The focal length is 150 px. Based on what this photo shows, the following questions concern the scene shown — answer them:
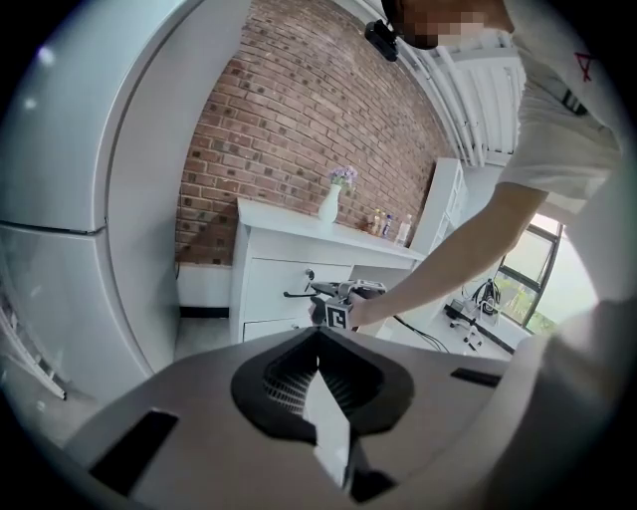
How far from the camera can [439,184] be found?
4.514 feet

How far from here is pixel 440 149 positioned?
4.732ft

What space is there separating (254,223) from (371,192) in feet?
3.705

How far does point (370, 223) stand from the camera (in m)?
1.115

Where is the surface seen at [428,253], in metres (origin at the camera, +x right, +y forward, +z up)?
(1.196, 1.469, 0.023)

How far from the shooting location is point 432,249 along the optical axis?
4.967ft

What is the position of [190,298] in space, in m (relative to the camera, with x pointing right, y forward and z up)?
(-0.773, 0.713, -0.255)

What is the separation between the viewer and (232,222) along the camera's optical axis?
28.23 inches

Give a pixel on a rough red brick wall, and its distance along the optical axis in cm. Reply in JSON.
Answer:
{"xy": [298, 121], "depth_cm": 65.7}

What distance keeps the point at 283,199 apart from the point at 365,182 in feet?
2.134

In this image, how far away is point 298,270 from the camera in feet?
1.218

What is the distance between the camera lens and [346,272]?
1.534 ft

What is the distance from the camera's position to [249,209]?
1.121 feet

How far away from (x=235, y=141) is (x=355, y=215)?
0.918m

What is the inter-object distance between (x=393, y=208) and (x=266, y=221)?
1.414m

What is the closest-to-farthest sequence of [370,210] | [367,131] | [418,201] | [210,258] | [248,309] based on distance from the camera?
[248,309] < [210,258] < [367,131] < [370,210] < [418,201]

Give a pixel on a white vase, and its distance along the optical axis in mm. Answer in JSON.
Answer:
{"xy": [330, 204], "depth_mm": 780}

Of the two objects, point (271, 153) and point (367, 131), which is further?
point (367, 131)

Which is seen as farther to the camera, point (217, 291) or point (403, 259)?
point (217, 291)
